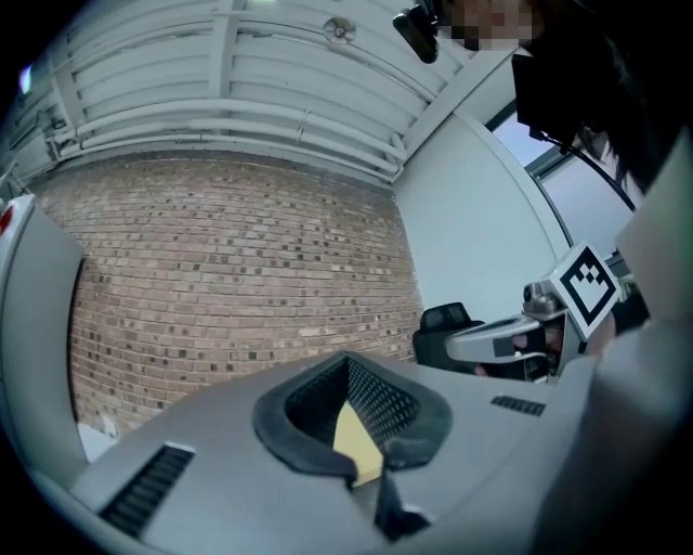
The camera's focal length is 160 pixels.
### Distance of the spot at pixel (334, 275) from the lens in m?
1.12

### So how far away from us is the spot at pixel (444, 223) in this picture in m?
1.28

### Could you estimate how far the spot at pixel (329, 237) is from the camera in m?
1.21

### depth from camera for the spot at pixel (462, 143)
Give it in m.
1.05

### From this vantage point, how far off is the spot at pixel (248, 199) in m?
1.03

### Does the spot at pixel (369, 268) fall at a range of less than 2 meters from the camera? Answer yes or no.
yes

